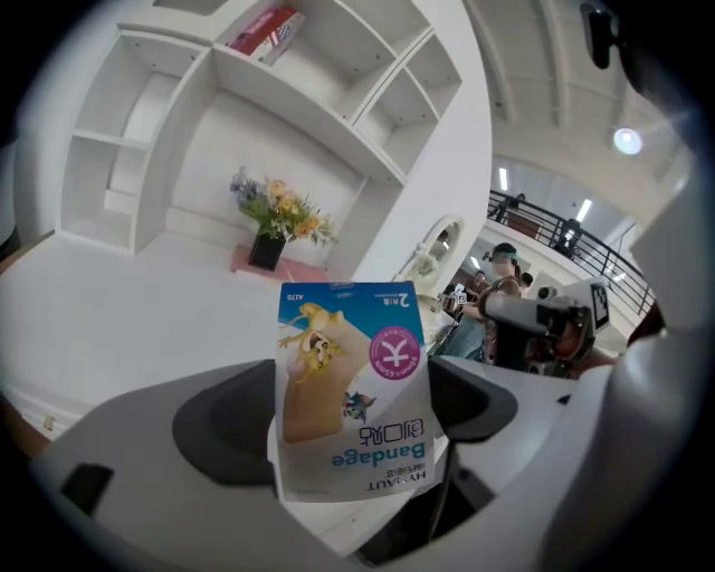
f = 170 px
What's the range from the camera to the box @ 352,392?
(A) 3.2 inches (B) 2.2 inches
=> A
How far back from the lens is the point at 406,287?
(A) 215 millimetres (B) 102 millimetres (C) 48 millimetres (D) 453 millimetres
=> B
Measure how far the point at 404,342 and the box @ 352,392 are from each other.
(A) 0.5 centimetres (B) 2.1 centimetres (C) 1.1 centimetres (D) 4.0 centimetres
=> D
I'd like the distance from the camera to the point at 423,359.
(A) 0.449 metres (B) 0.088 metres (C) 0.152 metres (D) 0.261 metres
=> B
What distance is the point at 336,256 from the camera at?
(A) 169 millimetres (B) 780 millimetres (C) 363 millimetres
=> B
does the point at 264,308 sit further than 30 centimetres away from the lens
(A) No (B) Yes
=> B
